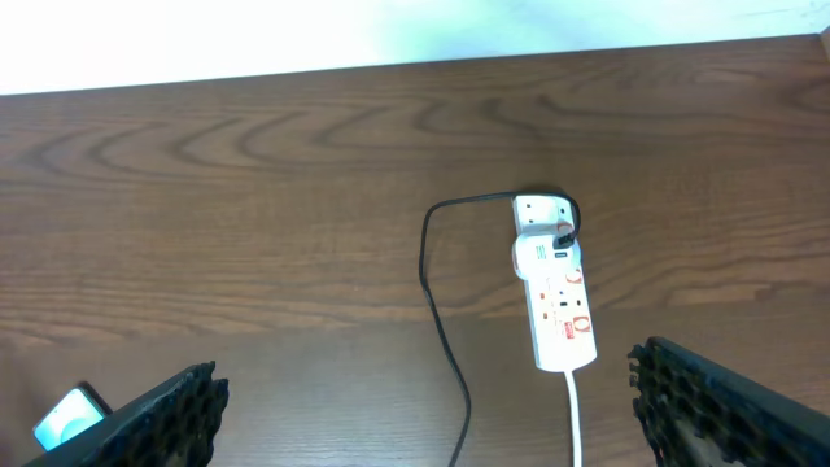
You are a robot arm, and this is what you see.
**Question:** How far is the white adapter at (549, 266) from where the picture was taken?
**Answer:** 17.9 in

**Question:** Exercise: find the lateral displacement from the fingertips to the white adapter at (549, 266).
**Answer:** right by 5.8 in

